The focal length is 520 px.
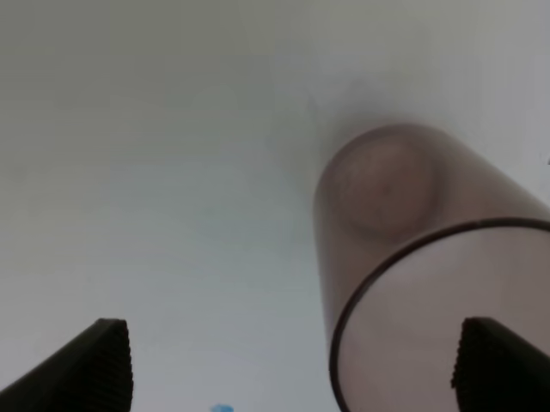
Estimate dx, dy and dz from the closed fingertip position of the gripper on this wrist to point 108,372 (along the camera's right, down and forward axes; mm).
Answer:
(-39, 4, -15)

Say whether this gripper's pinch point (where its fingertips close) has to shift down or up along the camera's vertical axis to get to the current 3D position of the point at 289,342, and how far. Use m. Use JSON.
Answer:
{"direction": "down", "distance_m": 0.029}

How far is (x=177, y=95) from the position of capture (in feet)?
0.608

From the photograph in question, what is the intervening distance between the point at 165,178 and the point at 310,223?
5.9 cm

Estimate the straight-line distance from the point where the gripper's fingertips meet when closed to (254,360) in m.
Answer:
0.117

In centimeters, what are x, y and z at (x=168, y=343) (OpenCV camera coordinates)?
(-4.9, 5.9, 22.9)

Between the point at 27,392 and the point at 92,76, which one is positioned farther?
the point at 92,76

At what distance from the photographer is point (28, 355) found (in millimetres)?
230

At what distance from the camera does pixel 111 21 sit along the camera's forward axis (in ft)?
0.574

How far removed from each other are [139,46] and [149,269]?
8.7cm

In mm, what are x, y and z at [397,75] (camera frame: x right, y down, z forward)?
(41, -47, 184)

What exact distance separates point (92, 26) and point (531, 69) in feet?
0.495

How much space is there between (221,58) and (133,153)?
0.157 feet

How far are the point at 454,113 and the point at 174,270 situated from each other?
0.124 meters

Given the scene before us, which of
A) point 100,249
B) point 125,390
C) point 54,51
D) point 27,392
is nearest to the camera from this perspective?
point 27,392

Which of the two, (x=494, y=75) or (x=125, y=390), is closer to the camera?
(x=125, y=390)

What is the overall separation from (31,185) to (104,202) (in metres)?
0.027

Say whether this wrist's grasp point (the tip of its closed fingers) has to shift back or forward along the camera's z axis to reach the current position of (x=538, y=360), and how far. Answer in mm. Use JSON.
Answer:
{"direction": "back", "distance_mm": 26}

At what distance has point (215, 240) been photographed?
0.684 ft

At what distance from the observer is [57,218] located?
0.666 feet

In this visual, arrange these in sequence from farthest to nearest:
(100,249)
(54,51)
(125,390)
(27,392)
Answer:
(100,249) → (54,51) → (125,390) → (27,392)

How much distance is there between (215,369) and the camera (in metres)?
0.235

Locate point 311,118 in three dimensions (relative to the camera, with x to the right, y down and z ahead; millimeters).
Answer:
(11, -33, 189)

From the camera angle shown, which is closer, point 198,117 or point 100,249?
point 198,117

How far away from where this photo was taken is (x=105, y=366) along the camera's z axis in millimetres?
107

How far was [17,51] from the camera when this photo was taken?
7.01 inches

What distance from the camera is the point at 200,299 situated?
0.721 feet
